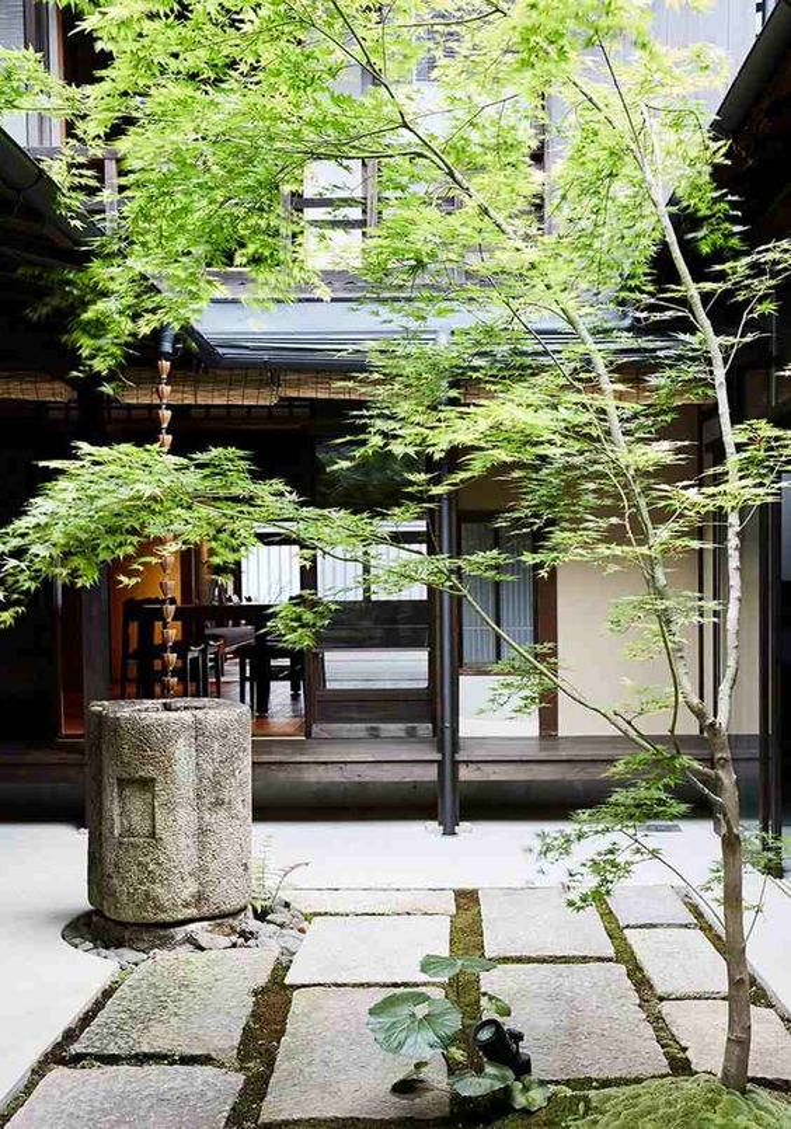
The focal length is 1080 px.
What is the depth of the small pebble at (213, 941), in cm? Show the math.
Edges: (192, 940), (234, 940)
Real size ≈ 18.2 cm
Size in the image = 234 - 192 = 42 px
Distance from the camera = focal length × real size / size in the image = 1080 × 18.2 / 42 = 468.0 cm
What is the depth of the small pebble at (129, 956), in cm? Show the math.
Edges: (105, 950), (146, 958)
Real size ≈ 17.8 cm
Size in the image = √((146 - 105)² + (958 - 950)²) = 42 px
Distance from the camera = focal length × real size / size in the image = 1080 × 17.8 / 42 = 457.7 cm
